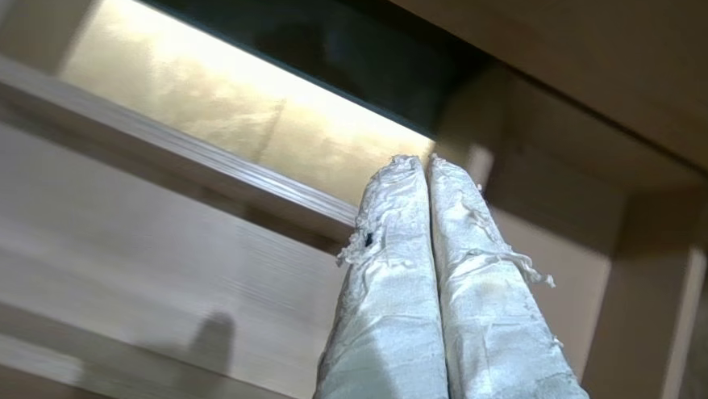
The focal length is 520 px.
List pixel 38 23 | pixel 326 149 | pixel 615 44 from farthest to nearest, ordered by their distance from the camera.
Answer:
pixel 326 149
pixel 38 23
pixel 615 44

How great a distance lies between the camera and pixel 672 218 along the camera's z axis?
21.38 inches

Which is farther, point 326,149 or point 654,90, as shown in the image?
point 326,149

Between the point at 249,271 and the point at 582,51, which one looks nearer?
the point at 582,51

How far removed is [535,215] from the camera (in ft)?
1.927

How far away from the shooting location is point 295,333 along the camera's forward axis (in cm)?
50.9

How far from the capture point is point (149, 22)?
20.80 inches

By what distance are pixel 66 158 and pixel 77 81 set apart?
0.256 ft

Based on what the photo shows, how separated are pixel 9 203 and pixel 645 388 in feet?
2.017

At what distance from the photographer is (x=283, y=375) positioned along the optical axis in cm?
50.2

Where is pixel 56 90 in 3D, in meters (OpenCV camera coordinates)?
(-0.213, -0.078, 0.384)

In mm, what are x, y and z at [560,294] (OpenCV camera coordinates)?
(235, 108, 581)

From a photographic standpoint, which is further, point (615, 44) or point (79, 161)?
point (79, 161)

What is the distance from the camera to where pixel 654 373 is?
493mm

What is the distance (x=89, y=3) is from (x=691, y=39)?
1.682 ft

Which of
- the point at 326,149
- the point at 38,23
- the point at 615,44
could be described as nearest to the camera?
the point at 615,44

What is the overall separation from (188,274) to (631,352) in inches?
17.93

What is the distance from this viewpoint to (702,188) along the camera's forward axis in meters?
0.522

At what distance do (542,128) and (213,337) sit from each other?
394mm

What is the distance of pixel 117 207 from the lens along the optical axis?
1.591ft

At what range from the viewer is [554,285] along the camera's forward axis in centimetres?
58.1

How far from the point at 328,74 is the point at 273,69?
0.190 feet

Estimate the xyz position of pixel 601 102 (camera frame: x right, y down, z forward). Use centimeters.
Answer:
(21.2, -8.3, 43.6)
